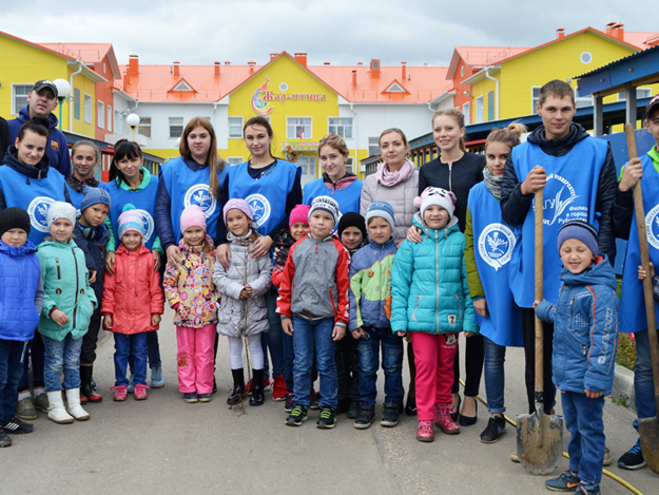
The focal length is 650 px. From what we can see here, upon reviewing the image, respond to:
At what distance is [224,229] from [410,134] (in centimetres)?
4150

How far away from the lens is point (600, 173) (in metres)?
4.02

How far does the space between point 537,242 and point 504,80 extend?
3353 cm

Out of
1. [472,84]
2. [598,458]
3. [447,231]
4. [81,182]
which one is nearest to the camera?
[598,458]

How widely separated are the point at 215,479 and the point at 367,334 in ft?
5.17

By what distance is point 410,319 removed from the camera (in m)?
4.57

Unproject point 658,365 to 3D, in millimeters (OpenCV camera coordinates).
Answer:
(1937, 693, 3911)

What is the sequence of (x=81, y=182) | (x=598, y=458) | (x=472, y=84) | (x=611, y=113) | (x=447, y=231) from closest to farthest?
(x=598, y=458) → (x=447, y=231) → (x=81, y=182) → (x=611, y=113) → (x=472, y=84)

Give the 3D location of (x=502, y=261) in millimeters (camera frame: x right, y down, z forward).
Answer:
(1151, 90, 4372)

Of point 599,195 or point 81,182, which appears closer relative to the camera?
point 599,195

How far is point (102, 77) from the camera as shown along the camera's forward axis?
3707 centimetres

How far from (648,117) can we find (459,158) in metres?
1.37

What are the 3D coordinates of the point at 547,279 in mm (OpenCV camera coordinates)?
(1369, 197, 4132)

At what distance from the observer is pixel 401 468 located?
158 inches

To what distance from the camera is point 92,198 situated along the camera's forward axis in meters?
5.18

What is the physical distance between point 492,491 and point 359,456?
35.1 inches

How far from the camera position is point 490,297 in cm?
443

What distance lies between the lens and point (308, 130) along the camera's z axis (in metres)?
46.1

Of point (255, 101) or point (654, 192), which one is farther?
point (255, 101)

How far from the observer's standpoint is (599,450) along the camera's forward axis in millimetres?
3557

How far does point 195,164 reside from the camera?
5.62 m

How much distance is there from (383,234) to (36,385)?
3.03 m

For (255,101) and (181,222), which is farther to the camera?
(255,101)
